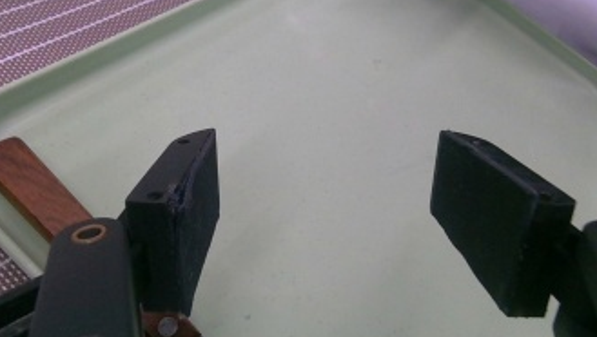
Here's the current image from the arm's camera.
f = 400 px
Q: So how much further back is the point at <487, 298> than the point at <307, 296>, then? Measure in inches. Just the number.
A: 1.2
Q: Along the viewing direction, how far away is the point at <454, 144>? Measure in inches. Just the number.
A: 3.8
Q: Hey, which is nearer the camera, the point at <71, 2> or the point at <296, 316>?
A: point at <296, 316>
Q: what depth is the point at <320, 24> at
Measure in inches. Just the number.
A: 9.9
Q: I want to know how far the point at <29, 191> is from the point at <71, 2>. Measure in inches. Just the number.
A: 4.5
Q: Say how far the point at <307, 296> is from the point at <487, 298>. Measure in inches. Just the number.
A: 3.6
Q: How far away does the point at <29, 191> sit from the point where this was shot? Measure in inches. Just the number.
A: 5.2
